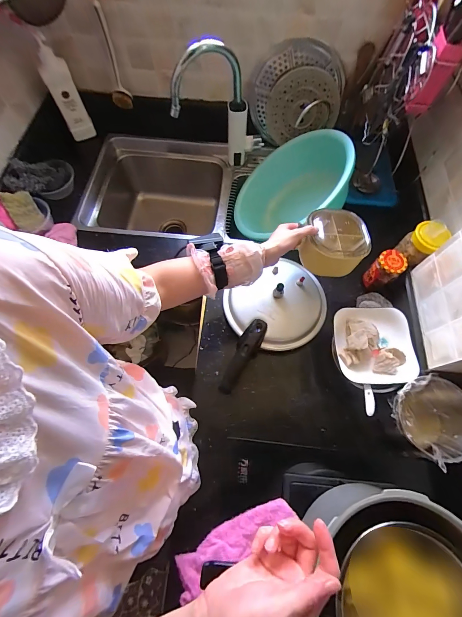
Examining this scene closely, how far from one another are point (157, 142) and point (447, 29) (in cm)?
79.3

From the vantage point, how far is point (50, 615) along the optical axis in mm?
241

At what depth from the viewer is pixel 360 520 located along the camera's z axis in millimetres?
384

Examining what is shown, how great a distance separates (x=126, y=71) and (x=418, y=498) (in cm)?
121.0

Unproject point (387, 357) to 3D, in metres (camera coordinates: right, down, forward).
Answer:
(0.341, 0.107, 0.614)

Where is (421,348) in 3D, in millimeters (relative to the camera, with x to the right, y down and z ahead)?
(417, 86, 615)

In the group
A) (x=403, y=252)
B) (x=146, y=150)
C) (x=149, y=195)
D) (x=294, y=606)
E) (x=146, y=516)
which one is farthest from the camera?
(x=149, y=195)

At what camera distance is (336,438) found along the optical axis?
63.5 cm

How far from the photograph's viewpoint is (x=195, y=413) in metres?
0.651

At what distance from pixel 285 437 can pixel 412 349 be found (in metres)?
0.344

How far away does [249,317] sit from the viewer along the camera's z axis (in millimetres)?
691

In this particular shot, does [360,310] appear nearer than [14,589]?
No

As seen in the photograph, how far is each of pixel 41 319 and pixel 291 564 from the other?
0.341 metres

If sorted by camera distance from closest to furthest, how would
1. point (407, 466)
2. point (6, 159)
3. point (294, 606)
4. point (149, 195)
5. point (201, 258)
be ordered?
point (294, 606), point (201, 258), point (407, 466), point (6, 159), point (149, 195)

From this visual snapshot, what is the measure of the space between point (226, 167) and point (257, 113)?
186 mm

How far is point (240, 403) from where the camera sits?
664 millimetres

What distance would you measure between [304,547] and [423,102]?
0.833 m

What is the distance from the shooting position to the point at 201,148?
38.40 inches

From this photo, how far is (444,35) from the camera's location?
524 millimetres

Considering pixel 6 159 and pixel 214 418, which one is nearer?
pixel 214 418

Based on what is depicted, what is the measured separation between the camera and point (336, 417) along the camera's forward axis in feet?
2.166

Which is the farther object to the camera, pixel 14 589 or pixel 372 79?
pixel 372 79

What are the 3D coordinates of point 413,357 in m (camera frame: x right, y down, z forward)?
(0.402, 0.107, 0.619)
